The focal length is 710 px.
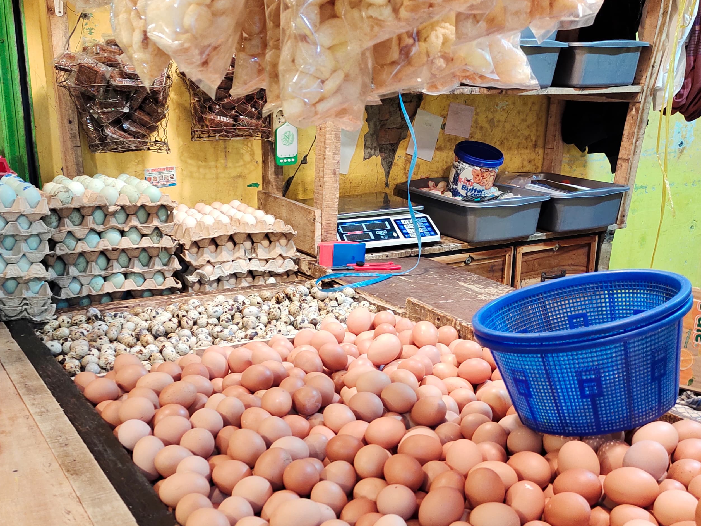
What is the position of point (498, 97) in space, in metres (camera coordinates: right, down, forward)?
(0.92, -1.03, 4.65)

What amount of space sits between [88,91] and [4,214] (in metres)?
0.68

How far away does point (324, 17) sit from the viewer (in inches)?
42.0

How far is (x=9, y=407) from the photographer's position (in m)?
1.71

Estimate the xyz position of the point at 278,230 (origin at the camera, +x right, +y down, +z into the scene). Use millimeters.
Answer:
(-318, -139, 3097)

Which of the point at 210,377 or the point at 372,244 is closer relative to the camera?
the point at 210,377

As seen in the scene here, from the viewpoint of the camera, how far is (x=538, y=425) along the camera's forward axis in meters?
1.55

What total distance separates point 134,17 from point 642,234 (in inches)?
207

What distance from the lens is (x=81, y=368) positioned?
2.09 metres

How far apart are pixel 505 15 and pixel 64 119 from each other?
92.6 inches

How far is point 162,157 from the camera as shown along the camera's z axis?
344cm

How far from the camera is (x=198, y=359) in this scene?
79.7 inches

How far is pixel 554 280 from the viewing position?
1.93 metres

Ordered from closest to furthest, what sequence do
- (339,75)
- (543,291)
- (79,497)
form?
(339,75) < (79,497) < (543,291)

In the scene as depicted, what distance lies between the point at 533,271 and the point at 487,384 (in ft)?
7.80

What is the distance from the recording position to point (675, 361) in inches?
60.8

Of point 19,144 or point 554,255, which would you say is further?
point 554,255

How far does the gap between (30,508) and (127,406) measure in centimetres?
45

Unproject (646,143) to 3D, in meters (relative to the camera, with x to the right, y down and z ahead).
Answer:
(2.17, -0.86, 5.52)

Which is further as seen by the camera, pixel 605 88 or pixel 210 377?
pixel 605 88

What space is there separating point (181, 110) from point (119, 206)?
0.89 m

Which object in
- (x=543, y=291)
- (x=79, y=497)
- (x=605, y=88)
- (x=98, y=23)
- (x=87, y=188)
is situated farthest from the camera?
(x=605, y=88)

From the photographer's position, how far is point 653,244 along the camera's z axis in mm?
5821
